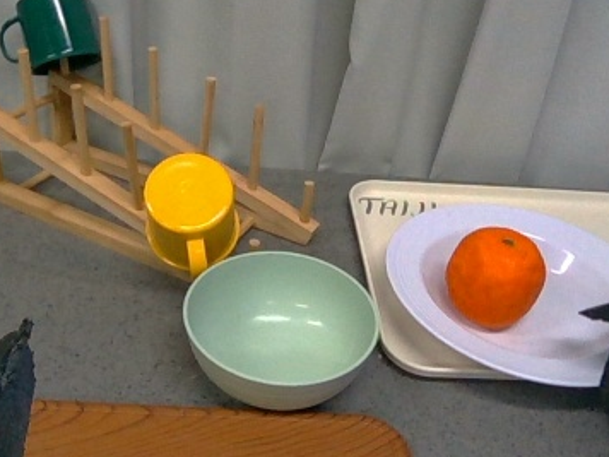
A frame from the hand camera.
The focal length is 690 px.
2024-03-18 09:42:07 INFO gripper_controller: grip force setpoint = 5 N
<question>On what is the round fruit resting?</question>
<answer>The round fruit is resting on a white plate.</answer>
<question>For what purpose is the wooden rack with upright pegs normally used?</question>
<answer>It is normally used for holding dishes and mugs while they dry.</answer>
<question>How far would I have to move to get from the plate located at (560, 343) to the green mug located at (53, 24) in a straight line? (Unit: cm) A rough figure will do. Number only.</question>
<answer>53</answer>
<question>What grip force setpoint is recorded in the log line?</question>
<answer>The recorded grip force setpoint is 5 N.</answer>
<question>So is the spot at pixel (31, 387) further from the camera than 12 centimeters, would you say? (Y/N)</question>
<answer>N</answer>
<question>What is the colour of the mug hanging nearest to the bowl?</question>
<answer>Yellow</answer>
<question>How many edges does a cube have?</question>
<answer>Twelve edges</answer>
